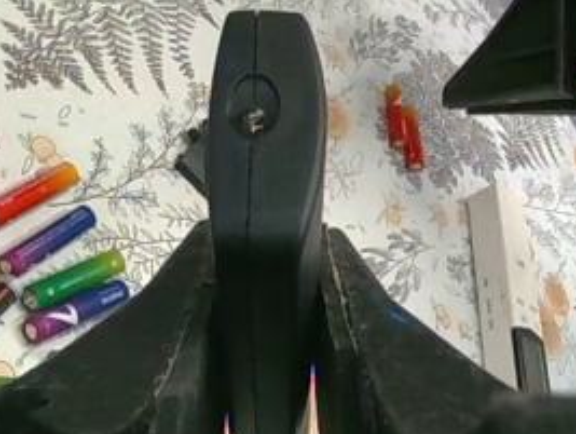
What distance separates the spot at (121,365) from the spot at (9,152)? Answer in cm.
Best guess: 25.6 centimetres.
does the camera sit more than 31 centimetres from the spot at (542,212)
yes
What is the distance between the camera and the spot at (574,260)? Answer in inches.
The spot at (574,260) sits about 24.7 inches away.
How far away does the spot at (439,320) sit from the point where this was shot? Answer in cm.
Its depth is about 47.6 centimetres.
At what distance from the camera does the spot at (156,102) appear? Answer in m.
The depth is 0.388 metres.
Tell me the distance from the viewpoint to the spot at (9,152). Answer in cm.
The depth is 32.2 centimetres.
